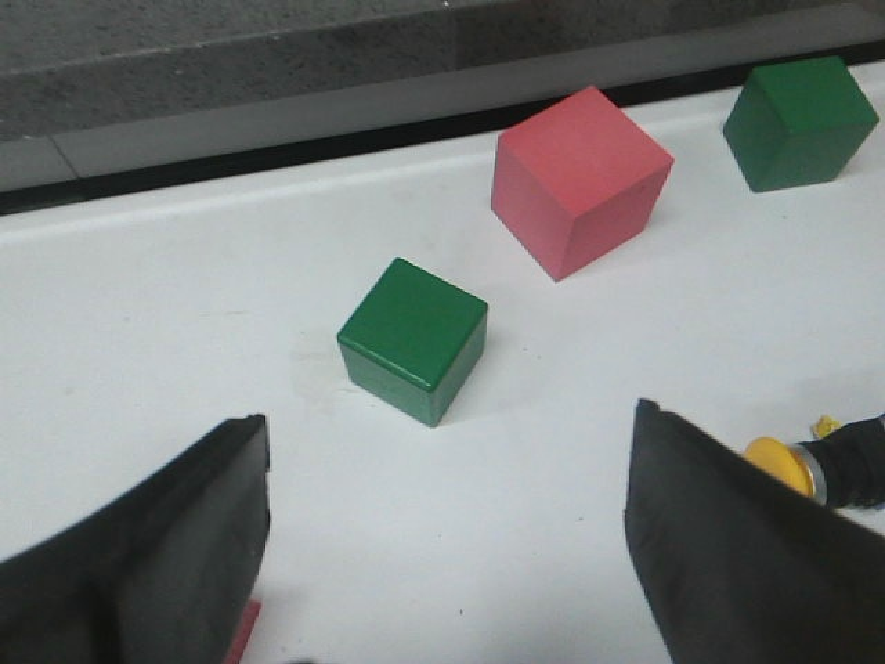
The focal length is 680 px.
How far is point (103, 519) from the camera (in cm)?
7.6
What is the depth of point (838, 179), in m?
0.385
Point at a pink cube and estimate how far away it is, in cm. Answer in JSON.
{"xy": [582, 173], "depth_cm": 31.5}
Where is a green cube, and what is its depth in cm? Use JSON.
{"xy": [412, 342], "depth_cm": 28.4}
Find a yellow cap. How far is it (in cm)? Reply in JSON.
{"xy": [766, 453], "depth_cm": 23.7}
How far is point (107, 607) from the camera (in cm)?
6.6
